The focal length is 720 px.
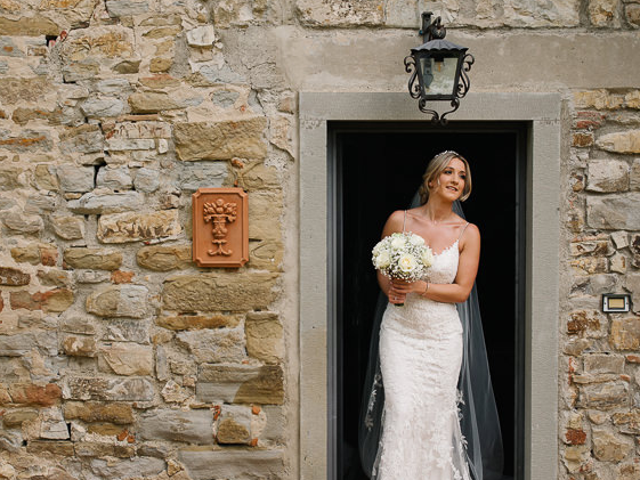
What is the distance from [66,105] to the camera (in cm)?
387

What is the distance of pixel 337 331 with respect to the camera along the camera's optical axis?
4.05 m

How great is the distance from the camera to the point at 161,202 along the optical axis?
12.6 ft

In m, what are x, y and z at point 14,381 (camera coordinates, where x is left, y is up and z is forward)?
(1.63, -0.76, 3.94)

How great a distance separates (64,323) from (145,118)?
46.1 inches

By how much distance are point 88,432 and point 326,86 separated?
224cm

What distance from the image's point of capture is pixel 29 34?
3.89m

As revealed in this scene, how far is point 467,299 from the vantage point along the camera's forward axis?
403 cm

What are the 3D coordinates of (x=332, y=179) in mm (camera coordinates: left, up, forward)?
(-70, 331, 3961)

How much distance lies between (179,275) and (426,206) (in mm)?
1381

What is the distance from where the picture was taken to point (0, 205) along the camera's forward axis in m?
3.91

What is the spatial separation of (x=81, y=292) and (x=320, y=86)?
1.67 meters

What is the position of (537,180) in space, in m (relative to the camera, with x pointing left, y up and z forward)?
(-1.15, 0.31, 3.76)

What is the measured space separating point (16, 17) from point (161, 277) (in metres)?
1.57

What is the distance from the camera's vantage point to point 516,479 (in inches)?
158

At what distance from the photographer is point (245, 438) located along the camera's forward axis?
3.84 m

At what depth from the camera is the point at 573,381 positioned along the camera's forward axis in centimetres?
381

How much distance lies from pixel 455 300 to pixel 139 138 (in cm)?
187
